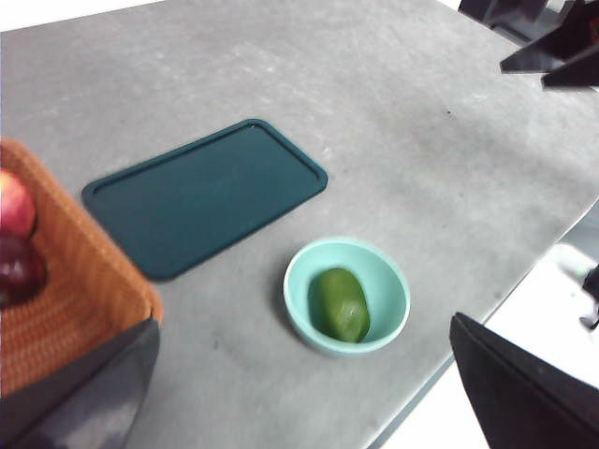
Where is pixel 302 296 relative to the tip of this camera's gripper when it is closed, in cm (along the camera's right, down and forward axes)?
(-0.5, 4.4, 31.0)

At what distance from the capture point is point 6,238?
1.188 feet

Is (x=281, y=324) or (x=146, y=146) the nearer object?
(x=281, y=324)

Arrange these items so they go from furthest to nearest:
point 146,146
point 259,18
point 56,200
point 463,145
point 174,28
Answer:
1. point 259,18
2. point 174,28
3. point 463,145
4. point 146,146
5. point 56,200

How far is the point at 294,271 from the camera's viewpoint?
1.369 feet

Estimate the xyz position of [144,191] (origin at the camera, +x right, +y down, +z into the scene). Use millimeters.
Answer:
(-188, -39, 495)

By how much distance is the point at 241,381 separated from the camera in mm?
381

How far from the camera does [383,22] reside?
87.2 cm

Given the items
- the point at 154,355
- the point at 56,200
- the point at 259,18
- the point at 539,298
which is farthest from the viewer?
the point at 259,18

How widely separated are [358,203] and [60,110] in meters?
0.410

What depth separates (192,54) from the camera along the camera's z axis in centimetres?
69.3

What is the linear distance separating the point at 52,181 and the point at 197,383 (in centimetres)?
23.7

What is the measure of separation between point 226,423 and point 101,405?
0.293 m

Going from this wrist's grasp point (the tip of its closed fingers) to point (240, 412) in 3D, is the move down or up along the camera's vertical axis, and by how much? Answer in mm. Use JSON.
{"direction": "down", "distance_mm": 130}

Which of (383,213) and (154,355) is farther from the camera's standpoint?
(383,213)

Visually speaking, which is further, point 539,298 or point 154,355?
point 539,298

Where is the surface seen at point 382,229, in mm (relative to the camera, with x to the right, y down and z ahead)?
(93, 6, 521)

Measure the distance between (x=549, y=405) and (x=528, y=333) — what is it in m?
0.436

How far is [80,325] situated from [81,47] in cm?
47.9

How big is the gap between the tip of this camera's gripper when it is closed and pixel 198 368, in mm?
294

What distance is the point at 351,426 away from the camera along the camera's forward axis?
0.372m

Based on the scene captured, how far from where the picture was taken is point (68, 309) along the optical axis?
38.8cm

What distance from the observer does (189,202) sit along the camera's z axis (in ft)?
1.624

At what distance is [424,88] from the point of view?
740 millimetres

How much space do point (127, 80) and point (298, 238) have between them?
1.189ft

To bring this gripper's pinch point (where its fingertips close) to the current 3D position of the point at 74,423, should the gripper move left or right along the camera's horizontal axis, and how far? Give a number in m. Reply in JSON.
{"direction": "left", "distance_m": 0.047}

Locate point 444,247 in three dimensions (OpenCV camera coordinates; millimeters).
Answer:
(167, 27, 519)
